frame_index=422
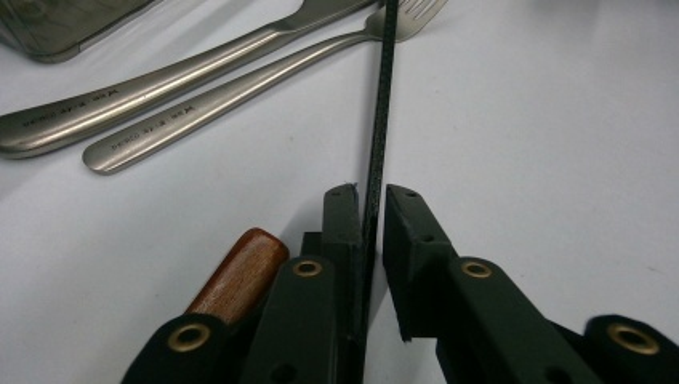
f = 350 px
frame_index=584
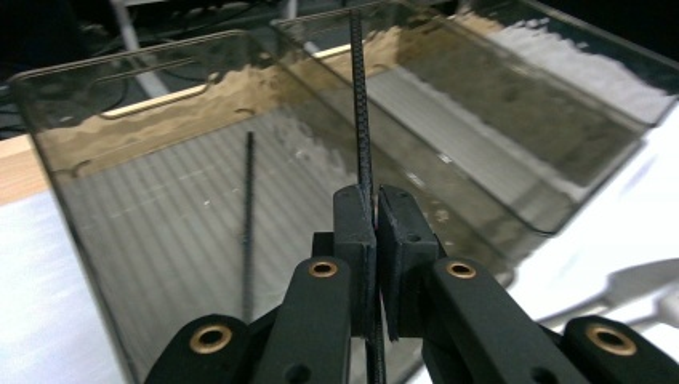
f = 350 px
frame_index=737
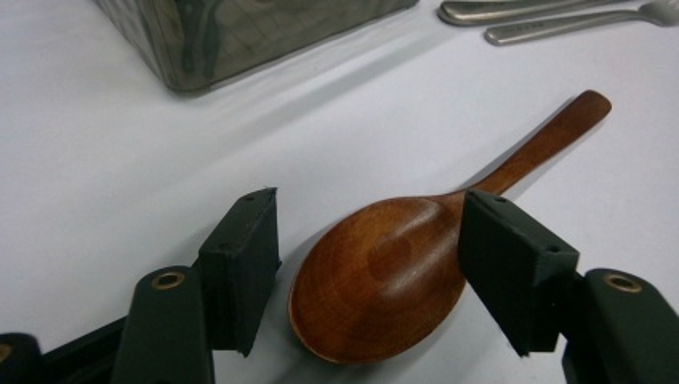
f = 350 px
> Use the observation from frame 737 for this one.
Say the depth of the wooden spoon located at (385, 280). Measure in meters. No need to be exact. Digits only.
0.09
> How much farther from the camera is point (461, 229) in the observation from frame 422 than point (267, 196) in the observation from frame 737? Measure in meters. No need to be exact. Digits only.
0.03
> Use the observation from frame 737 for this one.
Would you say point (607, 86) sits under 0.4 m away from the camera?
yes
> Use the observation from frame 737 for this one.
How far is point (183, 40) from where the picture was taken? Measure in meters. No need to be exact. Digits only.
0.12
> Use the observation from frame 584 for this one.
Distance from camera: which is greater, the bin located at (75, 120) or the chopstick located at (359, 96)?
bin
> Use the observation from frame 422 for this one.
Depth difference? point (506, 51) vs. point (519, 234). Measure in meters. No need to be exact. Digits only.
0.06
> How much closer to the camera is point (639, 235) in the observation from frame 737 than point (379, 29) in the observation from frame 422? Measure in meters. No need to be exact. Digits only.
0.03
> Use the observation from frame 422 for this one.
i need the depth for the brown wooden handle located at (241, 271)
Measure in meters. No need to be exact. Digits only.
0.10
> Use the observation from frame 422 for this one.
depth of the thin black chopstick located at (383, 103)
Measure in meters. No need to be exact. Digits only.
0.15
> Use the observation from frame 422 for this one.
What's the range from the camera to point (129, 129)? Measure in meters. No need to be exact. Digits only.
0.12
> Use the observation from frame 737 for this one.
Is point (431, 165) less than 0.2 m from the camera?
yes
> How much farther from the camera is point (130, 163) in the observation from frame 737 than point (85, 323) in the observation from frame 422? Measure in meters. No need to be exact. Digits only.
0.03
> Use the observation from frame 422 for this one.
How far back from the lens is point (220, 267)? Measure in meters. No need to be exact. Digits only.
0.10
